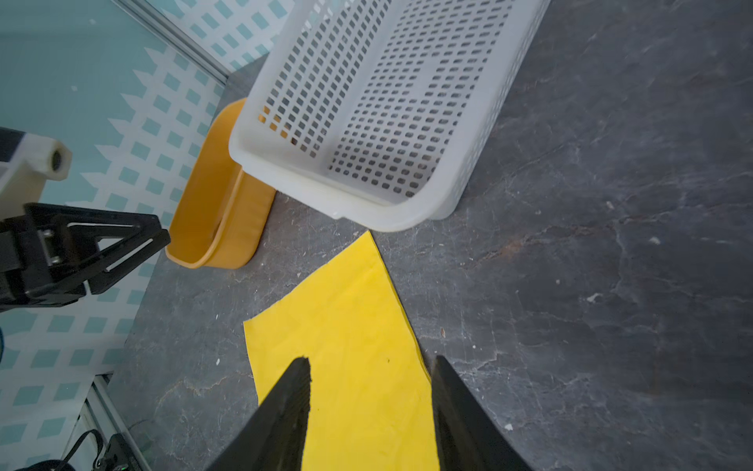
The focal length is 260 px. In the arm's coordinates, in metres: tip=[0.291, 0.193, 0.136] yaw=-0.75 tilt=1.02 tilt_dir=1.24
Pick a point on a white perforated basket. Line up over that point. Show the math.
White perforated basket: at (377, 95)
Going straight down, the gripper lands at: (464, 362)
Gap right in the picture: about -0.060 m
Gap up in the picture: about 0.277 m
Picture right, in the arm's axes = (cos(yaw), sin(yaw)) = (cos(-0.75), sin(-0.75)) = (0.732, -0.682)
Picture up, in the arm's axes = (-sin(yaw), cos(yaw)) = (0.682, 0.732)
Move = gap right * picture right + gap up * picture up = -0.060 * (0.732, -0.682) + 0.277 * (0.682, 0.732) = (0.145, 0.244) m
Goal = tip + move = (0.291, 0.193) + (0.145, 0.244) = (0.436, 0.437) m
Length of the move = sqrt(0.145^2 + 0.244^2) = 0.284 m
Lined up already (within 0.02 m)? 0.284 >= 0.02, so no
